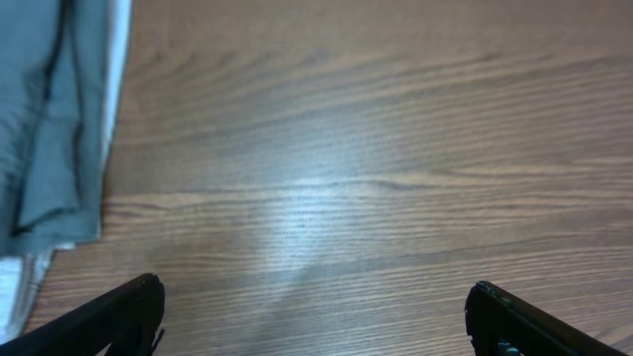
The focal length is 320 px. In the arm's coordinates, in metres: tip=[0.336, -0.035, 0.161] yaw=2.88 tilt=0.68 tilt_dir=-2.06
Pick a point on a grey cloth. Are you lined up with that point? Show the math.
Grey cloth: at (51, 29)
Spot straight below the gripper: (277, 262)
Offset right in the picture: about -0.146 m
Offset up in the picture: about 0.140 m
Picture right, in the arm's axes = (cos(yaw), sin(yaw)) = (cos(2.88), sin(2.88)) = (-0.966, 0.259)
Picture up, in the arm's axes = (-sin(yaw), cos(yaw)) = (-0.259, -0.966)
Move = offset right * picture right + offset up * picture up = -0.146 * (-0.966, 0.259) + 0.140 * (-0.259, -0.966) = (0.105, -0.173) m
Target = tip + move = (0.336, -0.035) + (0.105, -0.173) = (0.441, -0.208) m
Distance to move = sqrt(0.105^2 + (-0.173)^2) = 0.202 m
Lined up (within 0.02 m)? 0.202 >= 0.02, so no
